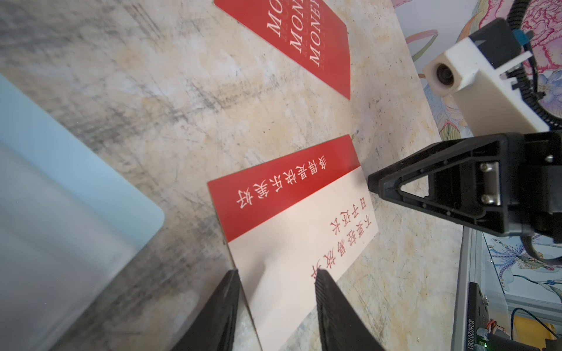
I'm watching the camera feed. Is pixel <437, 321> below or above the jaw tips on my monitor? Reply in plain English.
Pixel <437, 321> appears below the jaw tips in the photo.
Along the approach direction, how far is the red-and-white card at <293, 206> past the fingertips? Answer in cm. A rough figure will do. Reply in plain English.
The remaining forward travel before the fingers are even with the red-and-white card at <293, 206> is 4 centimetres.
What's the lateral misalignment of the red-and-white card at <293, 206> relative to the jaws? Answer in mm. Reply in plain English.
The TCP must translate sideways to align with the red-and-white card at <293, 206>, by 10 millimetres to the right.
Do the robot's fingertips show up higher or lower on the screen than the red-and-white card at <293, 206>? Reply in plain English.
The robot's fingertips are lower in the 2D image.
